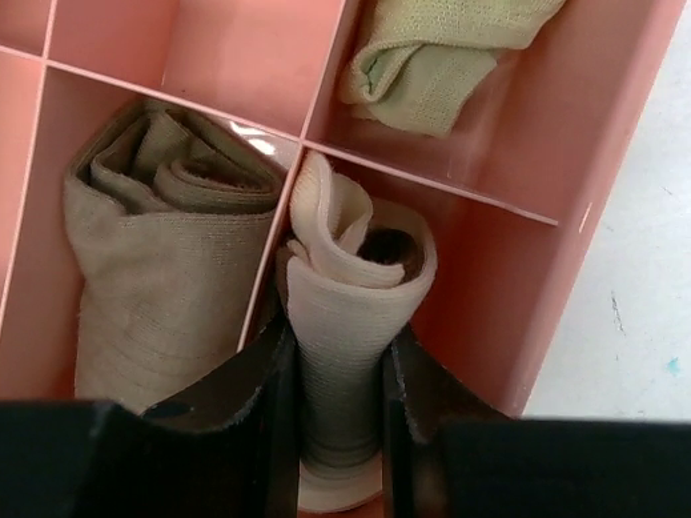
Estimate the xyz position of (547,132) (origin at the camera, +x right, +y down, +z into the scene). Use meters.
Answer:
(0.053, -0.033, 0.133)

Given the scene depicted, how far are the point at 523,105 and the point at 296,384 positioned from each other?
117 mm

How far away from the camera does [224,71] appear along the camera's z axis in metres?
0.176

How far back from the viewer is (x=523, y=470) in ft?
0.102

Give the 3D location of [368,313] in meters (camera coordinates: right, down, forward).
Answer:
(0.005, 0.011, 0.108)

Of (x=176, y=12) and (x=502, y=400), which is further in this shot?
(x=176, y=12)

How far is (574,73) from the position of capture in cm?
12.8

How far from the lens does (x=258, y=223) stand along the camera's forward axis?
0.137 meters

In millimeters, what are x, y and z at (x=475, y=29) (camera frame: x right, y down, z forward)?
(37, -65, 145)

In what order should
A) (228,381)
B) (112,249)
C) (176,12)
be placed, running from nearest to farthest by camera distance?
(228,381) → (112,249) → (176,12)

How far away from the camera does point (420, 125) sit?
0.504 feet

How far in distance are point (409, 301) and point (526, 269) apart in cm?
3.2

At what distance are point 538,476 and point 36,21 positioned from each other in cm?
20.6

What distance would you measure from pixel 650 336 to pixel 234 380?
0.564ft

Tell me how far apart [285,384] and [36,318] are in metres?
0.096

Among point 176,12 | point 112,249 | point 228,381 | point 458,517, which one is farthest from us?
point 176,12

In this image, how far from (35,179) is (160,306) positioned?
43 mm

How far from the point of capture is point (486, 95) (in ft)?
0.577

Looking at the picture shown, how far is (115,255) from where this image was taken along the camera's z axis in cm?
13.7

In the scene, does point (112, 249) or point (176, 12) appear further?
point (176, 12)

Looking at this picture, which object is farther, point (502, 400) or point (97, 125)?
point (97, 125)

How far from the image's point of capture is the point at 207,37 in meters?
0.174

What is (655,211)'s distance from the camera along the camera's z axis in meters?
0.183
